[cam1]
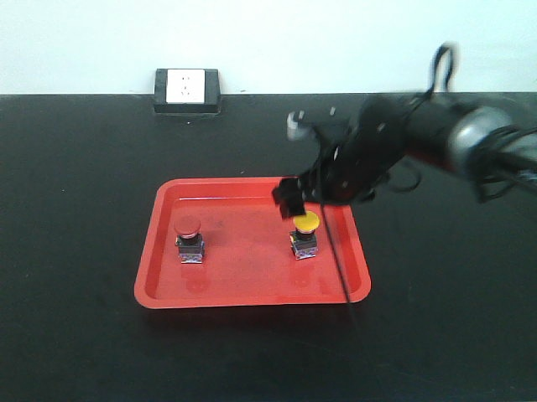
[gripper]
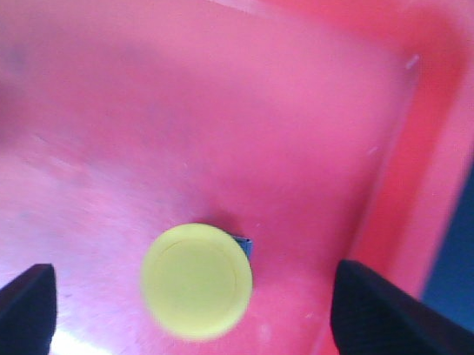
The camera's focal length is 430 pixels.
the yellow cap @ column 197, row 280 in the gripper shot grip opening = 0.04 m.
